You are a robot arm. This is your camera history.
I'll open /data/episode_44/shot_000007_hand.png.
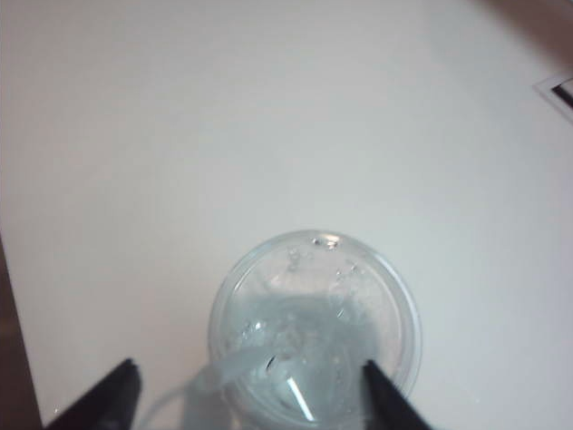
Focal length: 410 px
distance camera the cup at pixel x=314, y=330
About 7.0 in.

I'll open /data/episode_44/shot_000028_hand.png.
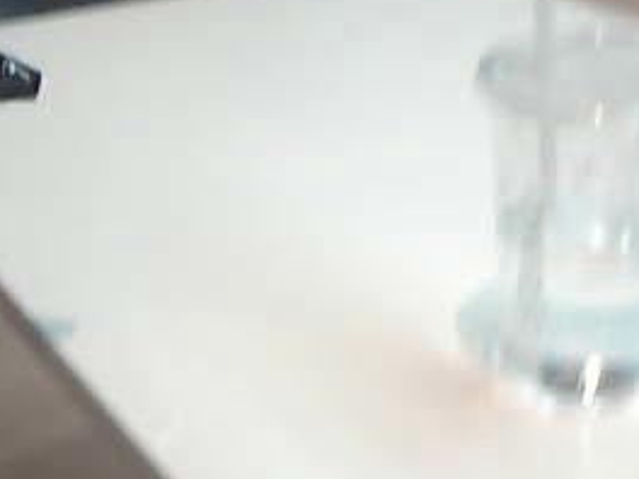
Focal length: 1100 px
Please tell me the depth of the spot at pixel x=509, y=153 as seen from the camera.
Roughly 16.5 in from the viewpoint.

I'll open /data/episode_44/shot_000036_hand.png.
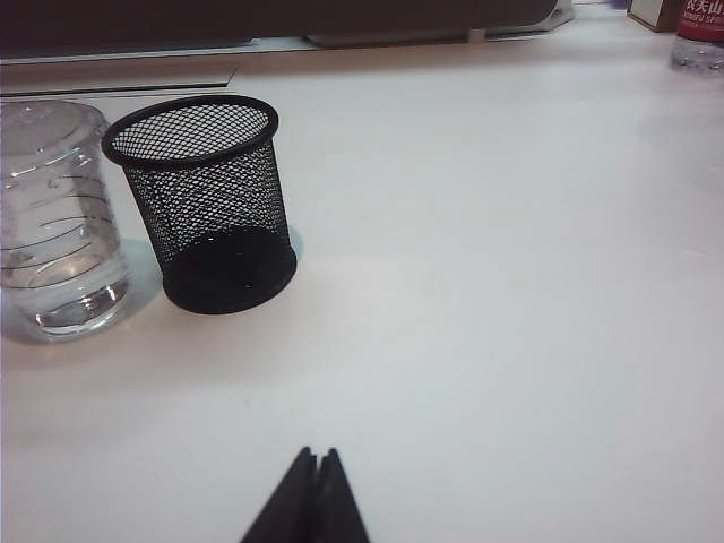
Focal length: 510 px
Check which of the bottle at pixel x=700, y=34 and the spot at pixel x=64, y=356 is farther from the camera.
The bottle at pixel x=700, y=34 sits farther back.

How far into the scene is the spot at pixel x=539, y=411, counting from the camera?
Roughly 9.4 in.

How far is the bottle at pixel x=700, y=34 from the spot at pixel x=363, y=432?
approx 24.2 in

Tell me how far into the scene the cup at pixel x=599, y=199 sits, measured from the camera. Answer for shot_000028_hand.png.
Approximately 16.0 in.

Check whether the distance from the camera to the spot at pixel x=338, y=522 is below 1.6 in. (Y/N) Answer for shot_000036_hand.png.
N

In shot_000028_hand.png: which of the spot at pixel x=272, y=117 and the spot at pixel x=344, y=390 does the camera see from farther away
The more distant is the spot at pixel x=272, y=117.

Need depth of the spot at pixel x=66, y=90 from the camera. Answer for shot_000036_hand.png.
Maybe 24.2 in.

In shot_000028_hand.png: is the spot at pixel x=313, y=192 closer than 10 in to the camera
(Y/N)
N

